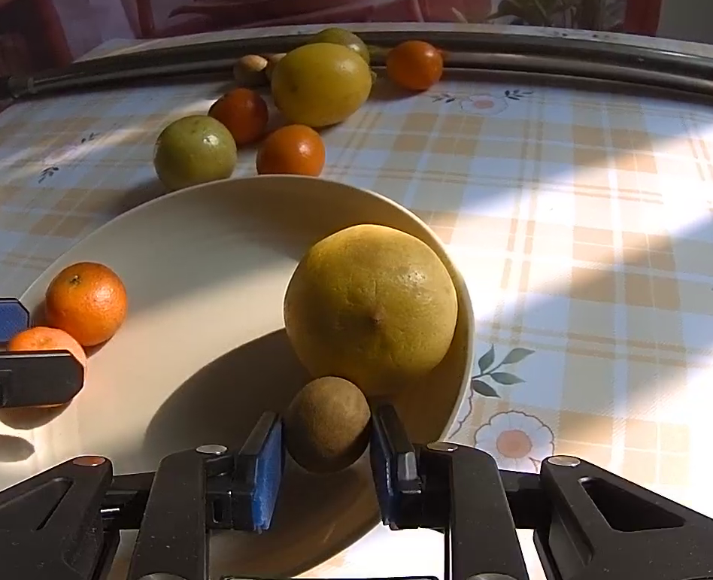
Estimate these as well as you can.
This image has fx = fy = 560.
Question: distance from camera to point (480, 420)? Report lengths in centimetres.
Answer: 18.9 centimetres

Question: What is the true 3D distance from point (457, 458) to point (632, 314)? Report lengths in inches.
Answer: 5.8 inches

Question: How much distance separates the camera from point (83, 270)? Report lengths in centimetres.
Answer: 22.3 centimetres

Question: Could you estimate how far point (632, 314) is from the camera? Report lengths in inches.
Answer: 8.3 inches

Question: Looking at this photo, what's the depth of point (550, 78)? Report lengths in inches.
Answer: 14.6 inches

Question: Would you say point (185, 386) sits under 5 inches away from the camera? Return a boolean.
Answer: false

